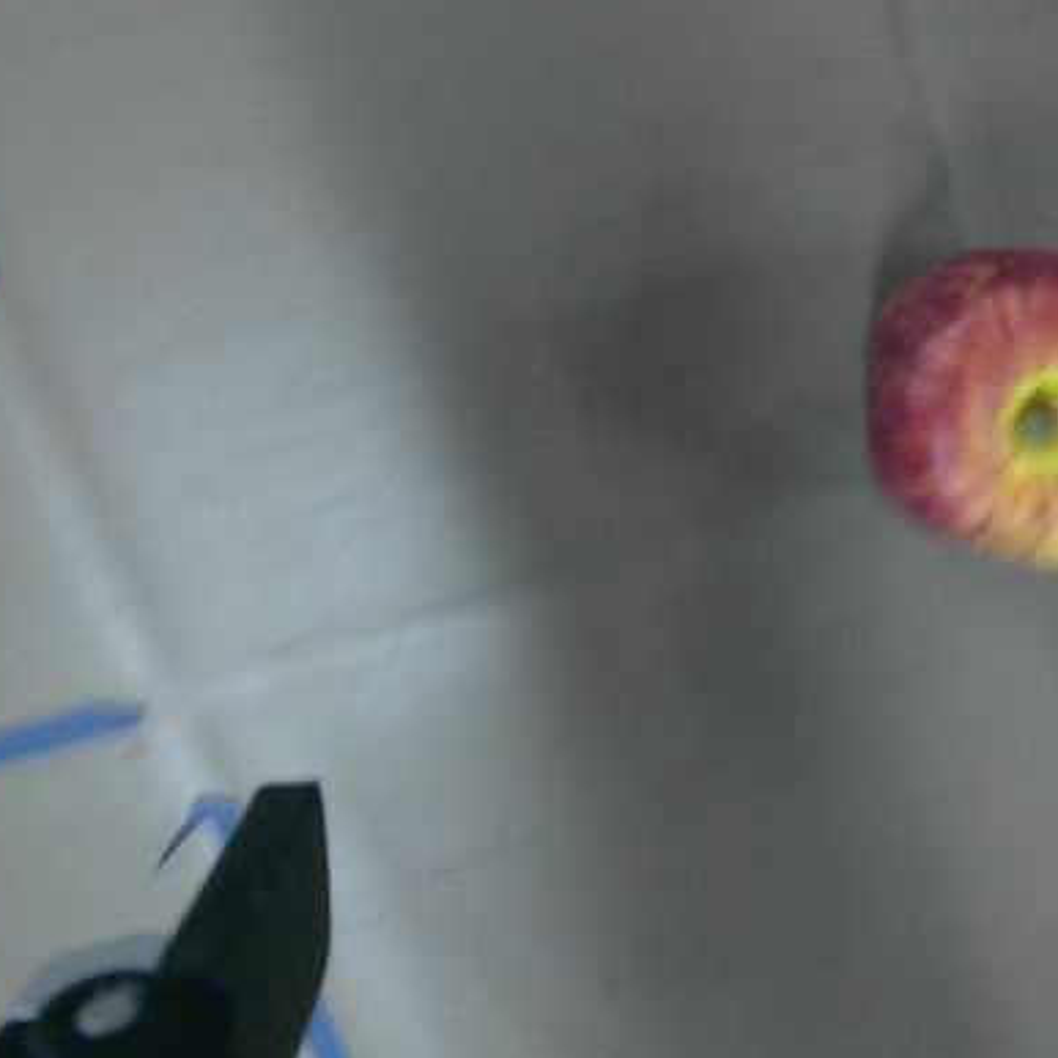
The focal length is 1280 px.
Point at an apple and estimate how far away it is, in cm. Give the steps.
Location: (1023, 365)
Edge pixels: (1018, 559), (1029, 250)
Span in pixels = √((1029 − 1018)² + (559 − 250)²) = 309 px
True span ≈ 6.5 cm
Distance = focal length × true span / span in pixels = 1280 × 6.5 / 309 = 26.9 cm
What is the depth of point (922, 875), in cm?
35.5
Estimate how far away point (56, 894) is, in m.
0.359
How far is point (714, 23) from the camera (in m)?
0.293
